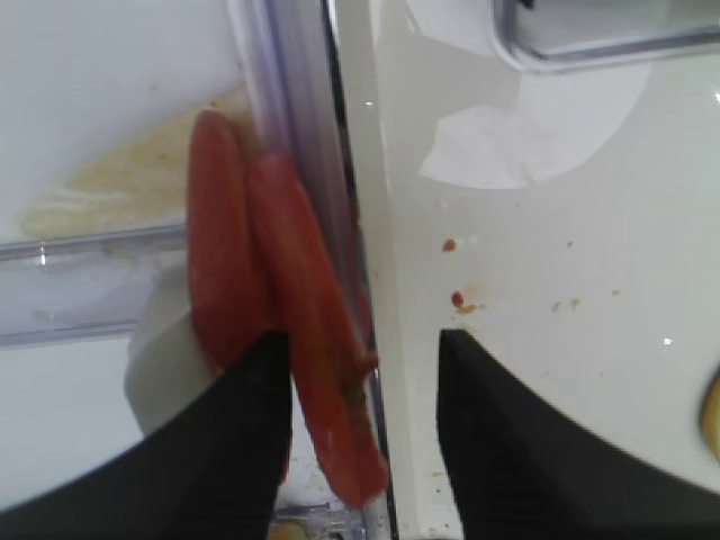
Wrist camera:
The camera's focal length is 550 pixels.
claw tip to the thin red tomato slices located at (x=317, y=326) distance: 2 cm
